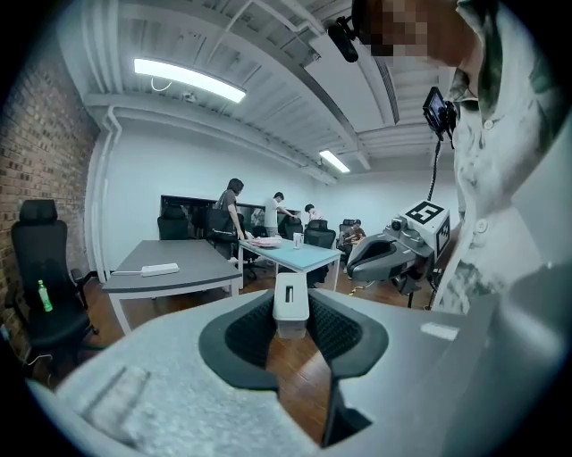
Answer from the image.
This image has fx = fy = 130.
what depth is the point at column 397, row 238 at
In m, please. 0.20 m
Of the point at column 311, row 166 and the point at column 218, row 279, which lies nearer to the camera? the point at column 218, row 279
camera to the point at column 202, row 262 distance pls
In m, please. 0.86 m
Determine whether the point at column 178, row 197 is positioned at a distance of less than 3 m from the camera. yep
distance from camera to the point at column 369, row 138? In m, please. 2.30 m
The point at column 178, row 197 from the point at column 178, row 306, distance? In m, please. 1.65 m
